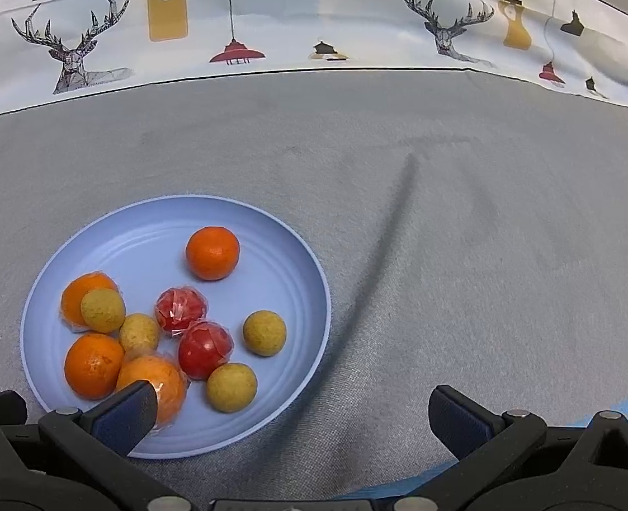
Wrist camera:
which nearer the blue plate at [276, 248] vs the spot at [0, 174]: the blue plate at [276, 248]
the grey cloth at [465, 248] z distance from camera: 33.1 cm
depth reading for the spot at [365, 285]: 29.4 cm
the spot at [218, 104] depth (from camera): 46.7 cm
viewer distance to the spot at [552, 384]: 24.8 cm
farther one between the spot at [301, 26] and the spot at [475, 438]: the spot at [301, 26]
